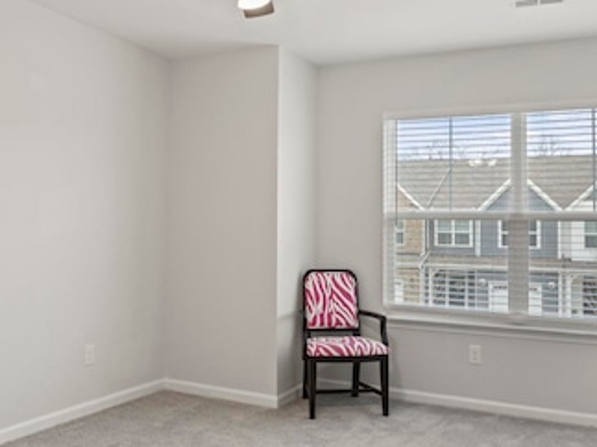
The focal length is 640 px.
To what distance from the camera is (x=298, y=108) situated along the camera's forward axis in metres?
4.73

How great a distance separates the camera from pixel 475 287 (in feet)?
14.6

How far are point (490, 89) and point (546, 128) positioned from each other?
0.46 m

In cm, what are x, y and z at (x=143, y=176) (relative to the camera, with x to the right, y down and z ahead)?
(-113, -34, 465)

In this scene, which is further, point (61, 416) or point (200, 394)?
point (200, 394)

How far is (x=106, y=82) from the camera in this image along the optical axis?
14.1 feet

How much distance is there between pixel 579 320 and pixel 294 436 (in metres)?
1.98

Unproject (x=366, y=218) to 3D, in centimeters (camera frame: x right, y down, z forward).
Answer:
(51, -3, 478)

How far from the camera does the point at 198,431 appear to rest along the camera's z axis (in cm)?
382

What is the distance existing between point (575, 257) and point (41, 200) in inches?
134

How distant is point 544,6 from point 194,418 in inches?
128

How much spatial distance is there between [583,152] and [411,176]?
1154 millimetres

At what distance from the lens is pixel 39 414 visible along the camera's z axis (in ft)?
12.5

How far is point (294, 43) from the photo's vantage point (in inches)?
173

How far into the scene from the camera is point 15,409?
3.65m

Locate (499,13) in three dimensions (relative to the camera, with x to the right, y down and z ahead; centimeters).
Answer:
(117, -122, 375)

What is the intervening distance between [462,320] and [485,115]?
1438mm

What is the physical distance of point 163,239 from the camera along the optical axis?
191 inches

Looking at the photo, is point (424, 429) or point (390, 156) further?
point (390, 156)

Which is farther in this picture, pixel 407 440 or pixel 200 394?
pixel 200 394

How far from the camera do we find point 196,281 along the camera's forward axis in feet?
15.5
